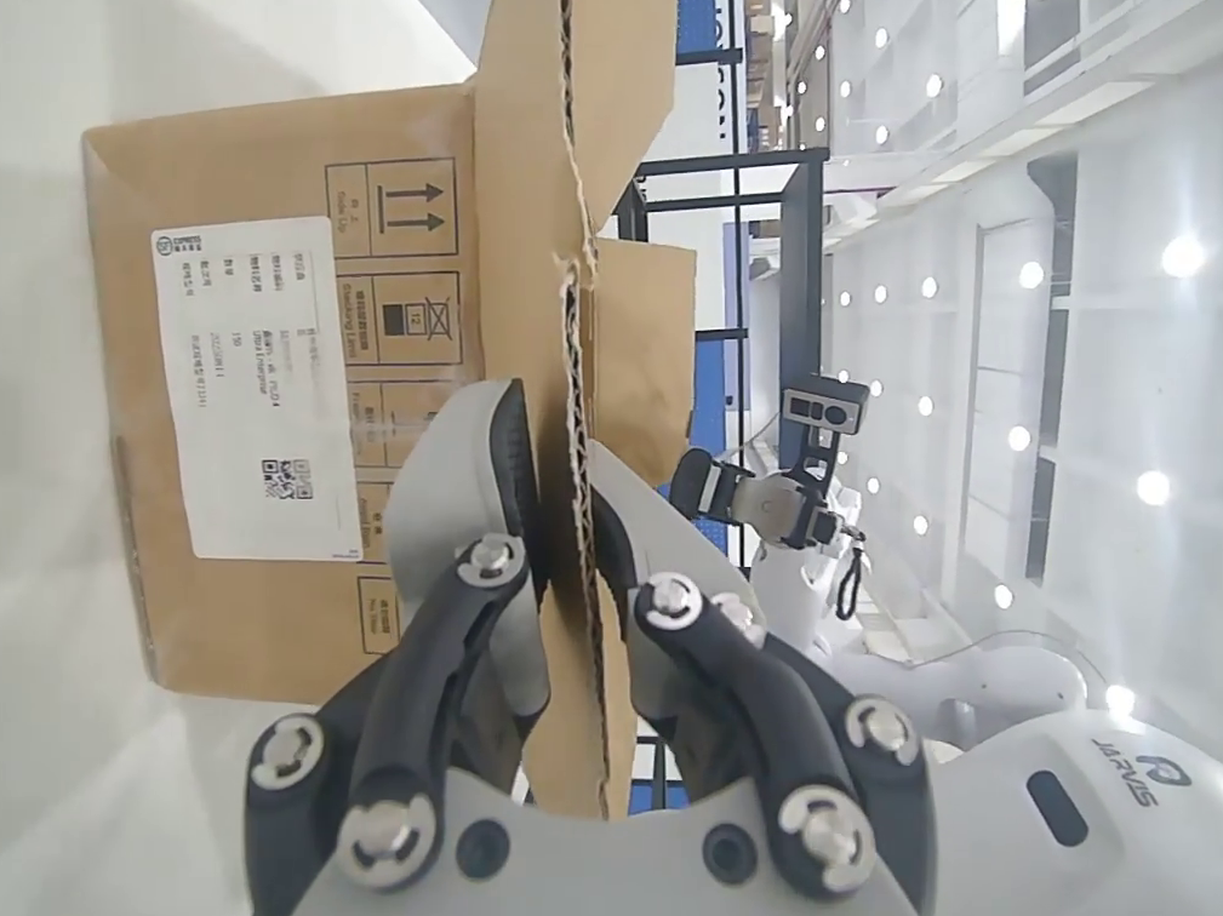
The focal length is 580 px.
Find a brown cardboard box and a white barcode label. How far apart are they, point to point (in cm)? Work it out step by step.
Brown cardboard box: at (306, 273), depth ≈ 20.1 cm
White barcode label: at (246, 296), depth ≈ 20.4 cm
Offset in the image plane ≈ 2.5 cm
Depth offset = 20.4 − 20.1 = 0.3 cm
Total distance = √(offset in the image plane² + depth offset²) = √(2.5² + 0.3²) = 2.5 cm
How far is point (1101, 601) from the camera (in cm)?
469.5
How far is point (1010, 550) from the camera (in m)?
5.300
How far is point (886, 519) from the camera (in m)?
6.722
